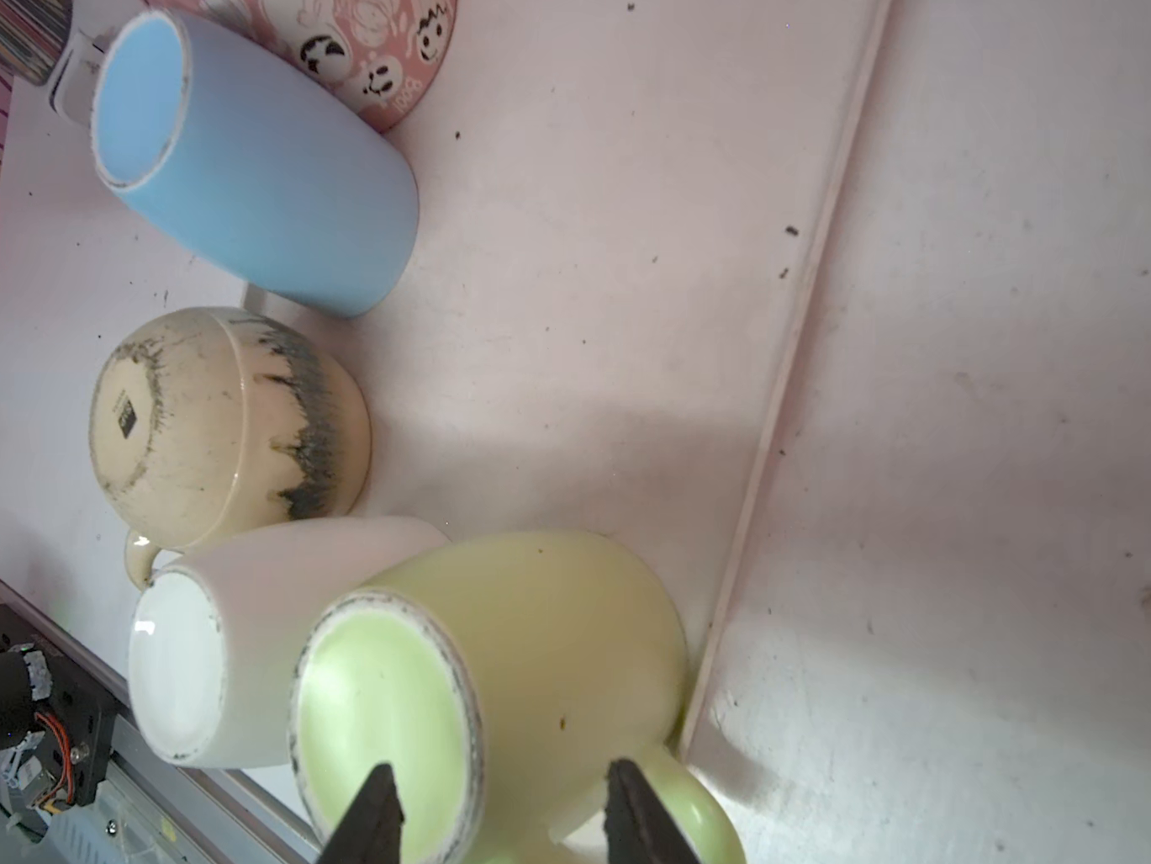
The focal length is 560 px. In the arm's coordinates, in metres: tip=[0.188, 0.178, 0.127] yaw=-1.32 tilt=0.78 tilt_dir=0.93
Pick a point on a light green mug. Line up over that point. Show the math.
Light green mug: at (494, 670)
Spot straight below the gripper: (559, 739)
Error right in the picture ≈ -0.009 m
Error up in the picture ≈ 0.015 m
Picture right, in the arm's axes = (cos(yaw), sin(yaw)) = (cos(-1.32), sin(-1.32)) = (0.248, -0.969)
Picture up, in the arm's axes = (-sin(yaw), cos(yaw)) = (0.969, 0.248)
Move = error right × picture right + error up × picture up = -0.009 × (0.248, -0.969) + 0.015 × (0.969, 0.248) = (0.012, 0.012) m
New position = tip + move = (0.188, 0.178) + (0.012, 0.012) = (0.200, 0.190) m
Length of the move = √(0.012² + 0.012²) = 0.017 m
Lined up to begin with (within 0.02 m)? 0.017 < 0.02, so yes
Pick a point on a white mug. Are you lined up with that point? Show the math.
White mug: at (225, 611)
Spot straight below the gripper: (559, 739)
Error right in the picture ≈ -0.095 m
Error up in the picture ≈ 0.021 m
Picture right, in the arm's axes = (cos(yaw), sin(yaw)) = (cos(-1.32), sin(-1.32)) = (0.248, -0.969)
Picture up, in the arm's axes = (-sin(yaw), cos(yaw)) = (0.969, 0.248)
Move = error right × picture right + error up × picture up = -0.095 × (0.248, -0.969) + 0.021 × (0.969, 0.248) = (-0.003, 0.097) m
New position = tip + move = (0.188, 0.178) + (-0.003, 0.097) = (0.185, 0.275) m
Length of the move = √((-0.003)² + 0.097²) = 0.097 m
Lined up (within 0.02 m)? 0.097 ≥ 0.02, so no
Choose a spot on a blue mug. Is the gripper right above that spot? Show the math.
Blue mug: at (231, 148)
Spot straight below the gripper: (559, 739)
Error right in the picture ≈ -0.112 m
Error up in the picture ≈ 0.161 m
Picture right, in the arm's axes = (cos(yaw), sin(yaw)) = (cos(-1.32), sin(-1.32)) = (0.248, -0.969)
Picture up, in the arm's axes = (-sin(yaw), cos(yaw)) = (0.969, 0.248)
Move = error right × picture right + error up × picture up = -0.112 × (0.248, -0.969) + 0.161 × (0.969, 0.248) = (0.128, 0.148) m
New position = tip + move = (0.188, 0.178) + (0.128, 0.148) = (0.316, 0.326) m
Length of the move = √(0.128² + 0.148²) = 0.196 m
Lined up (within 0.02 m)? 0.196 ≥ 0.02, so no
